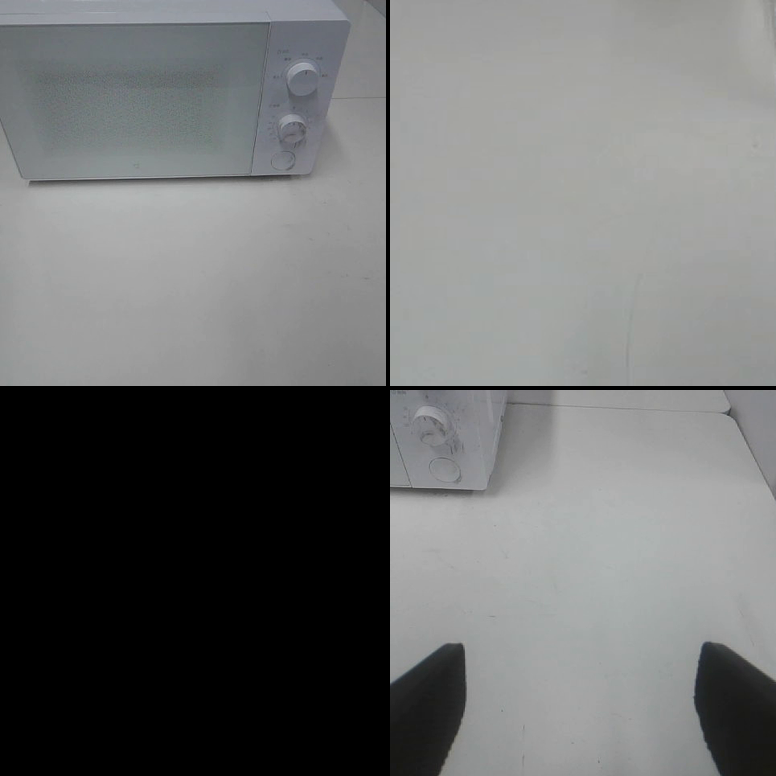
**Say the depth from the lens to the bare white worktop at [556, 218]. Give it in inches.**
Roughly 18.5 inches.

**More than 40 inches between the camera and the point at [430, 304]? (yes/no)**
no

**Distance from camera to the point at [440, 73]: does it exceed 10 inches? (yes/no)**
yes

